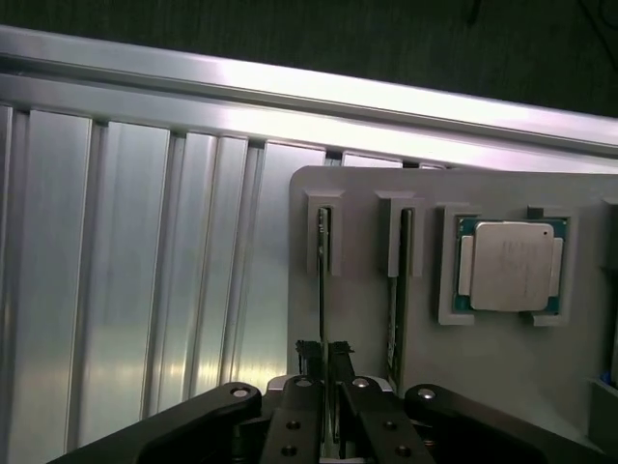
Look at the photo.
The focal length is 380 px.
Could you estimate how far pixel column 511, row 298 is from the camera, in mm? Answer in a sentence.
The camera's distance to pixel column 511, row 298 comes out to 178 millimeters.
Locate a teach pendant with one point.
This photo doesn't show any teach pendant.
Give me the range from the camera to the ribbed aluminium table near column 115, row 291. Report lengths in mm. Answer in a sentence.
The ribbed aluminium table near column 115, row 291 appears at a camera distance of 199 millimeters.
Can the camera see the ram right now? Write 1 for yes and 0 for no.
1
Say the depth of pixel column 200, row 362. Report lengths in mm. Answer in a sentence.
The camera's distance to pixel column 200, row 362 comes out to 203 millimeters.
